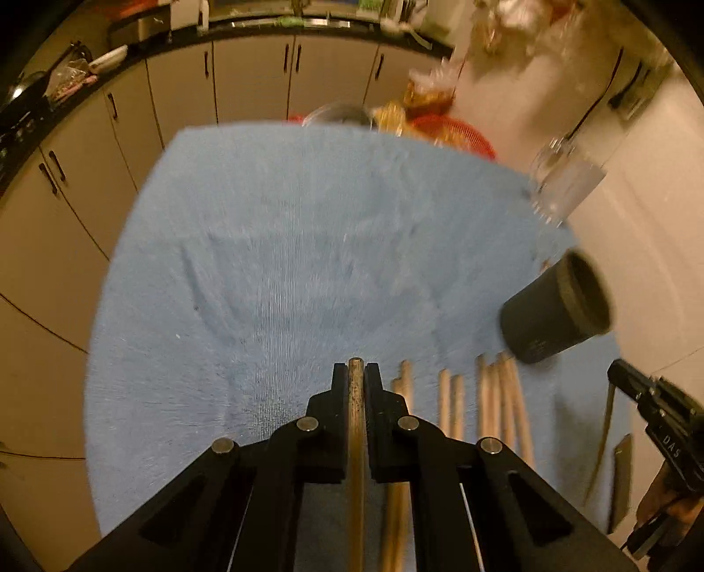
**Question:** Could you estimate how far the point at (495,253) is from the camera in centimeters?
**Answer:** ~29 cm

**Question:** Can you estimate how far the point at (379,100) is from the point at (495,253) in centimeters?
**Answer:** ~120 cm

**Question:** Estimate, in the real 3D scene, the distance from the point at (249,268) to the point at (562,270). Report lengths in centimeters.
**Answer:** ~26 cm

